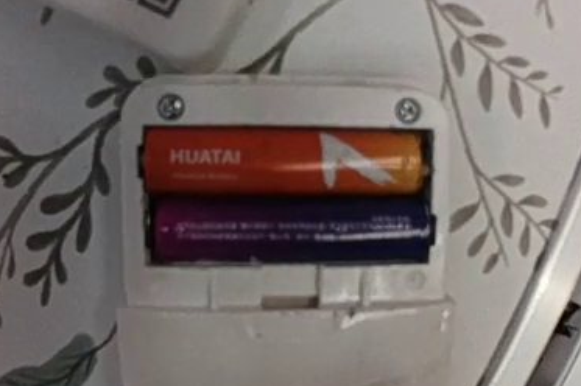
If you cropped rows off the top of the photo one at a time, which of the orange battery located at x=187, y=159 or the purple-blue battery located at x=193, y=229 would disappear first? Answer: the orange battery
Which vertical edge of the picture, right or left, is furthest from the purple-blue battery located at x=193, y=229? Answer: right
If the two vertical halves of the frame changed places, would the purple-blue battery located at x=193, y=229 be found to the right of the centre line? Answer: yes
